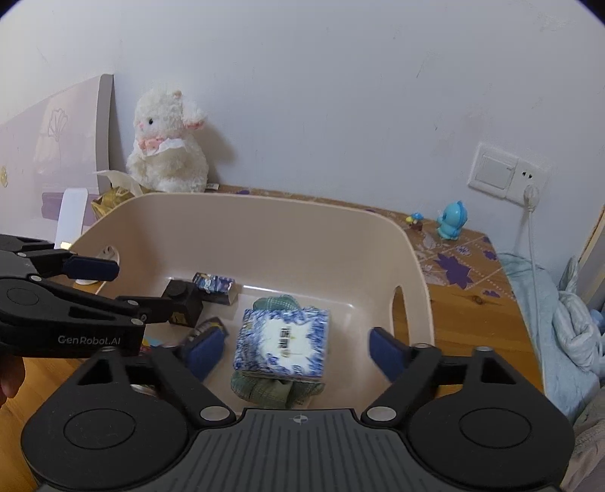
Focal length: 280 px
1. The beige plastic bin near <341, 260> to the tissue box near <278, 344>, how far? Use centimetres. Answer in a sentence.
As the crow flies, the beige plastic bin near <341, 260> to the tissue box near <278, 344> is 13.3 cm.
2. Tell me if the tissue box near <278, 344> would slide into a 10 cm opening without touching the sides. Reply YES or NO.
YES
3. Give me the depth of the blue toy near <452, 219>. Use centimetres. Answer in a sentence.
In camera coordinates, the blue toy near <452, 219> has a depth of 42.7 cm.
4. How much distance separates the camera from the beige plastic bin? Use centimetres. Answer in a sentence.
Relative to the camera, the beige plastic bin sits at a depth of 28.5 cm.
